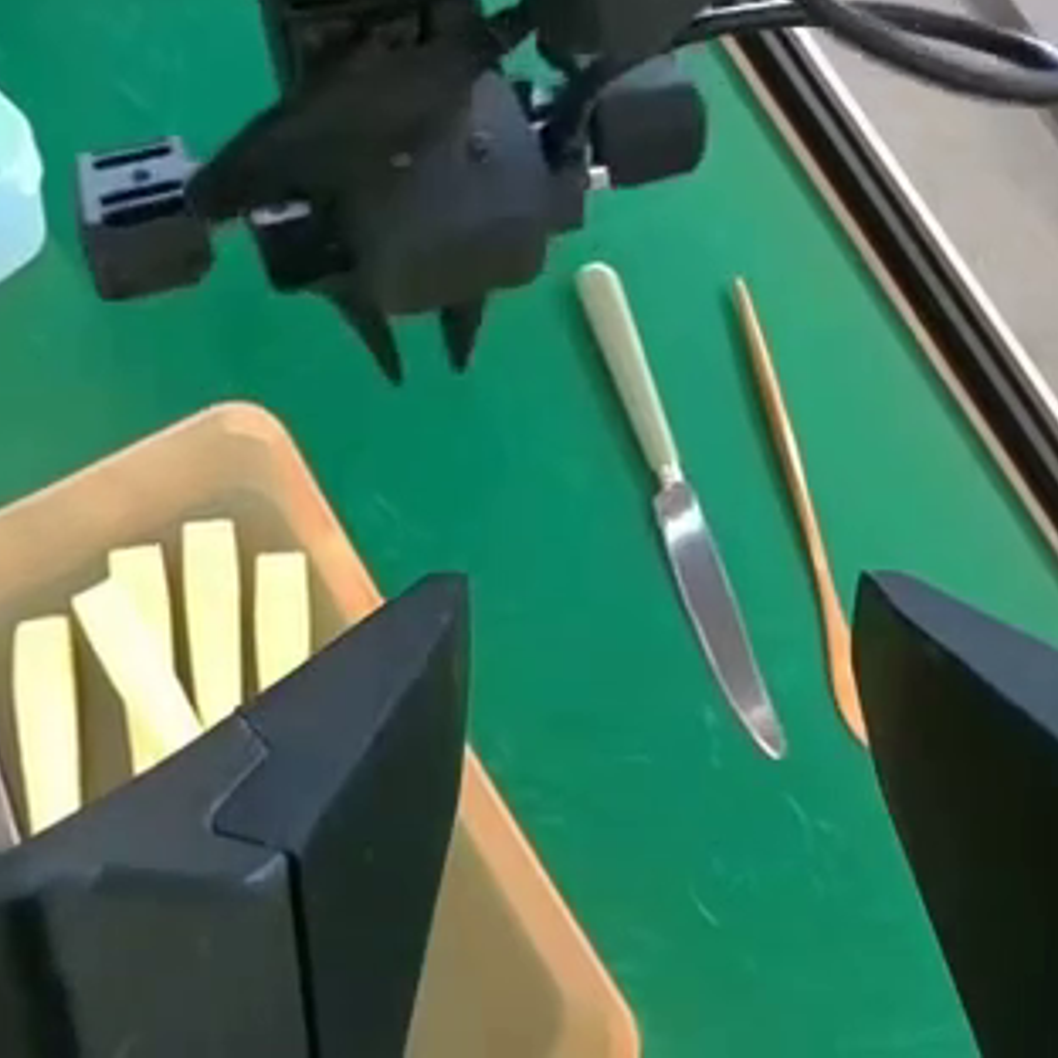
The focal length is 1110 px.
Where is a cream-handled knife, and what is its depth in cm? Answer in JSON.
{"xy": [683, 540], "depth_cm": 45.7}
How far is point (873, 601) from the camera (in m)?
0.107
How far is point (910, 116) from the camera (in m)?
1.685
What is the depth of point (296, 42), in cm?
27.1
